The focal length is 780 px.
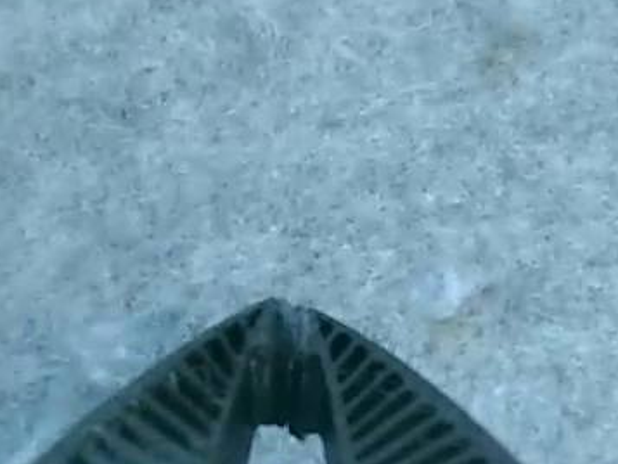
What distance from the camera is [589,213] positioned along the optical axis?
15.9 centimetres

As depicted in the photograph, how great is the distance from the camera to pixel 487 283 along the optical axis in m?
0.156

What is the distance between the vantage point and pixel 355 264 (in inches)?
6.18

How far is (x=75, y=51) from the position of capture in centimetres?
16.6

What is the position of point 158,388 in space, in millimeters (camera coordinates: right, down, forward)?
(-20, 20, 106)

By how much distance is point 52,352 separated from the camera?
153mm

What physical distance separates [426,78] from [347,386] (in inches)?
3.14

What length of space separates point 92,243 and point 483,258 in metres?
0.078

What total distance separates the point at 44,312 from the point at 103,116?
0.135ft

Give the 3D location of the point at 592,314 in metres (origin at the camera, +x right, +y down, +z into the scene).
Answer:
(0.055, 0.016, 0.155)

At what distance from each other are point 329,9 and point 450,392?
8.3 cm

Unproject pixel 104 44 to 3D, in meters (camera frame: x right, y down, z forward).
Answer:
(-0.044, -0.040, 0.166)

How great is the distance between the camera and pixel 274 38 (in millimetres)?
166

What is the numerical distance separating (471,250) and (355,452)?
0.070 metres

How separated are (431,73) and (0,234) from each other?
3.71 inches

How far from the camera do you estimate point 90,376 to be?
0.152 meters

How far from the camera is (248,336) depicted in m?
0.120

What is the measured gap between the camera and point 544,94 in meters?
0.164
